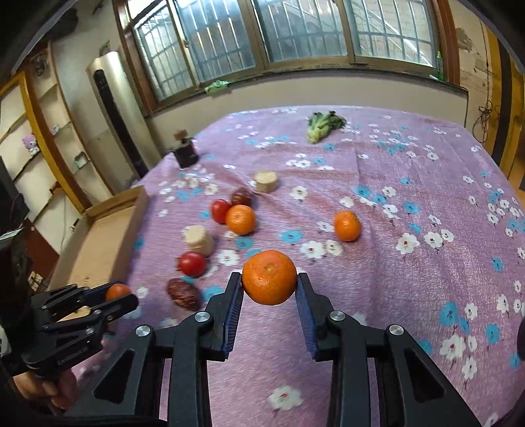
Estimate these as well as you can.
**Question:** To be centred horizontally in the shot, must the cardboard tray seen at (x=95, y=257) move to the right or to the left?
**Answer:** right

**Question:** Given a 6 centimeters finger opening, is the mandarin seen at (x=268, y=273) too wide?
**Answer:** no

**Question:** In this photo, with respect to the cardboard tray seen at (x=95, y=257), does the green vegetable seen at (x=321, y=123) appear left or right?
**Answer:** right

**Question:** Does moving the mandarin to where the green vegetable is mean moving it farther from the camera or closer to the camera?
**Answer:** farther

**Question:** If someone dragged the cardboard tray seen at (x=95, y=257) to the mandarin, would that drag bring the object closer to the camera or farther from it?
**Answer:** closer

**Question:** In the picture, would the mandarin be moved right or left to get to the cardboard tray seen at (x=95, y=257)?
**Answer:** left

